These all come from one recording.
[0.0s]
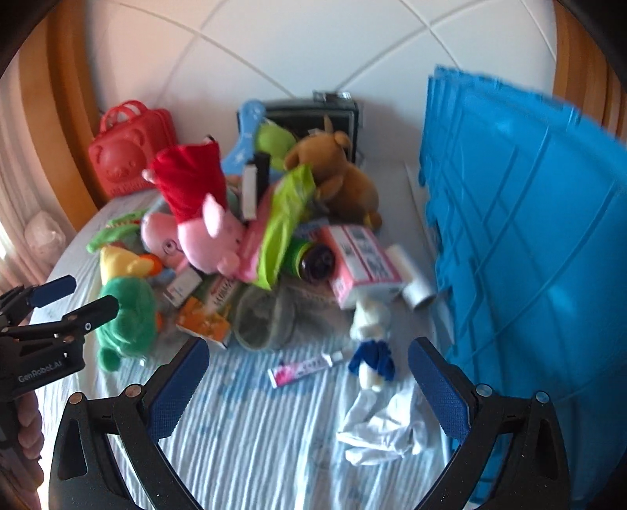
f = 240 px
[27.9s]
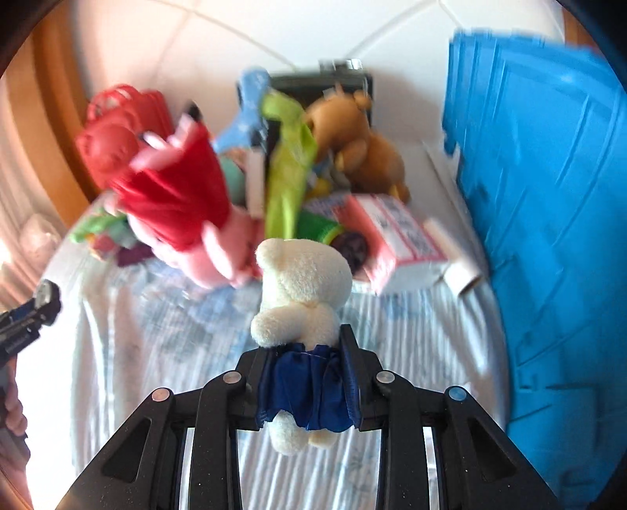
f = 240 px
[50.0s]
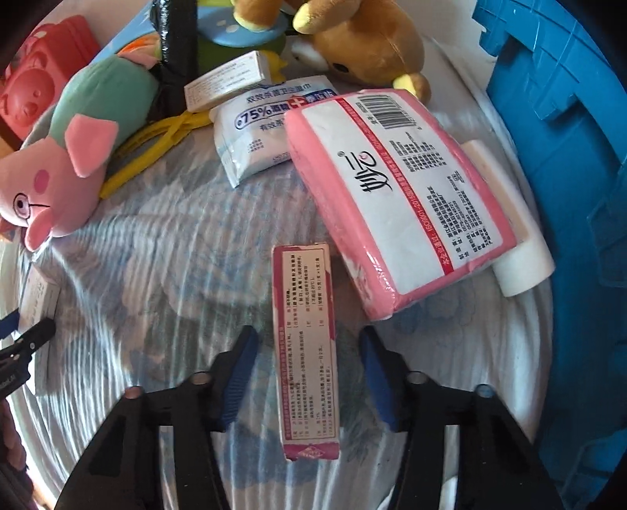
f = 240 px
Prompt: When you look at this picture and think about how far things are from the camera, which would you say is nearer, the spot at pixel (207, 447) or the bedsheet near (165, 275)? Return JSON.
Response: {"value": "spot at pixel (207, 447)"}

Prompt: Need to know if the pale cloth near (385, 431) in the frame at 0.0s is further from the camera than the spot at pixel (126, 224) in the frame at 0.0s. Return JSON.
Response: {"value": false}

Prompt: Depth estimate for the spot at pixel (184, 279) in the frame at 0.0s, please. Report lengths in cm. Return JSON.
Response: {"value_cm": 32.2}

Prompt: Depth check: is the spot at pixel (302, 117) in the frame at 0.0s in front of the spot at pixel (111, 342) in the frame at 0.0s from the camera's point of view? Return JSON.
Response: {"value": false}

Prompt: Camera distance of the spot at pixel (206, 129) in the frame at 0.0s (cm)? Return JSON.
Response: {"value_cm": 56.1}

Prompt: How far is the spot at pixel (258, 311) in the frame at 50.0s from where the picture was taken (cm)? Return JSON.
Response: {"value_cm": 12.7}

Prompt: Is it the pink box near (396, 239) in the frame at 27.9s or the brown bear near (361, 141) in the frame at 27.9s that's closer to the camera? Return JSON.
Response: {"value": "pink box"}

